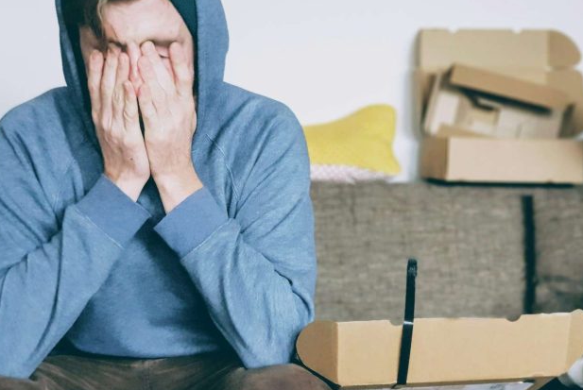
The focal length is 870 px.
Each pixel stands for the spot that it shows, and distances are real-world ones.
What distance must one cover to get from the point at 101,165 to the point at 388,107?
108 cm

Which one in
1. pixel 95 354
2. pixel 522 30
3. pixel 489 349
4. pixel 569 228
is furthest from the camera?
pixel 522 30

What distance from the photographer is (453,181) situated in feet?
6.90

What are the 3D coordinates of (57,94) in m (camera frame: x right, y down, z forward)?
(-0.38, -0.16, 1.41)

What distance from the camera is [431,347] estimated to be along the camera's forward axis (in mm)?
1112

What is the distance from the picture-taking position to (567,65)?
2.30 metres

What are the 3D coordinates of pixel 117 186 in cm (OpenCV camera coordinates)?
(-25, -1, 126)

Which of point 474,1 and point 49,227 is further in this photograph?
point 474,1

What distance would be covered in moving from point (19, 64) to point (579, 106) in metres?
1.46

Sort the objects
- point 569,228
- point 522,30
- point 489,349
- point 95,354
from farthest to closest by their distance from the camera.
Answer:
point 522,30, point 569,228, point 95,354, point 489,349

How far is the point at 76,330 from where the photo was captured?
136 cm

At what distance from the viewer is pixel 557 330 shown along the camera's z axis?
114 cm

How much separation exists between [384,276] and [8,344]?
95 cm

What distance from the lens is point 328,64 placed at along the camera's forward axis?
7.72 feet

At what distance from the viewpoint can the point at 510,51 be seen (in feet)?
7.64

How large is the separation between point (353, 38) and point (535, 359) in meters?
1.38

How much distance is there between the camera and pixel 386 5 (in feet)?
7.76

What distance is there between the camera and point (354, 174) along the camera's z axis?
2.05 meters

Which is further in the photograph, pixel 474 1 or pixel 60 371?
pixel 474 1

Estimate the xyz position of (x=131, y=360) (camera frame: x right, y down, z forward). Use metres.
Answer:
(-0.24, 0.25, 1.33)

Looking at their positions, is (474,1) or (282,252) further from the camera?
(474,1)

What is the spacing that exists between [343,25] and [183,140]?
117 cm

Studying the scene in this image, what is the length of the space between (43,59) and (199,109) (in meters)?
1.06
